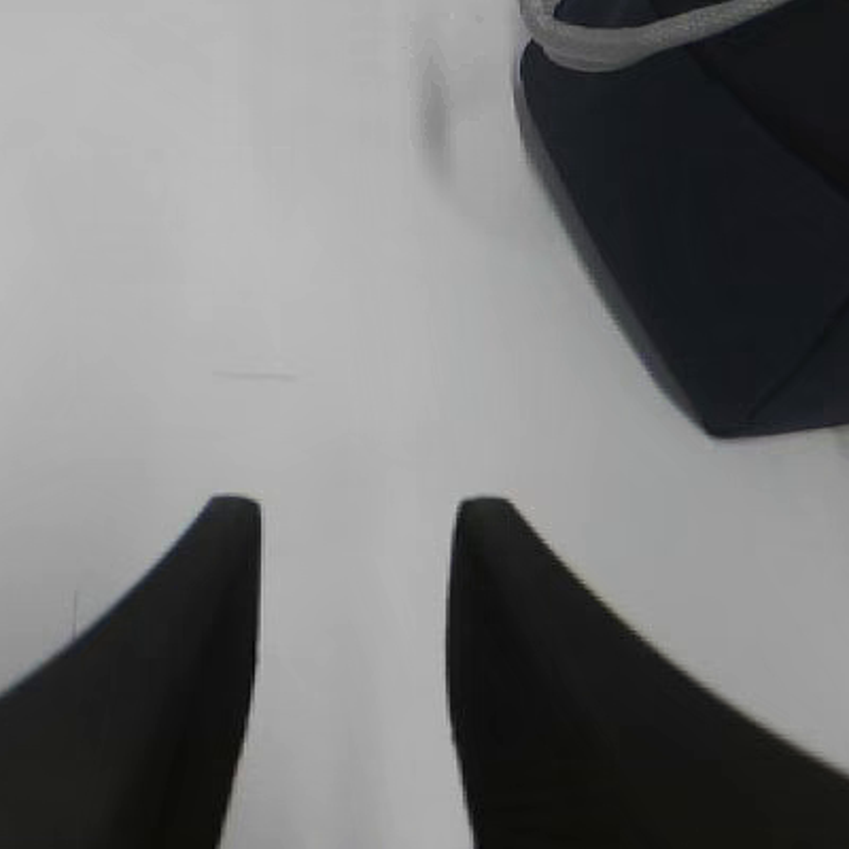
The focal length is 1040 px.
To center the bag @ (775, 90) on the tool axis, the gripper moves 142 millimetres to the right and 31 millimetres up.
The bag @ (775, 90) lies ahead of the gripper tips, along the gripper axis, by 270 millimetres.
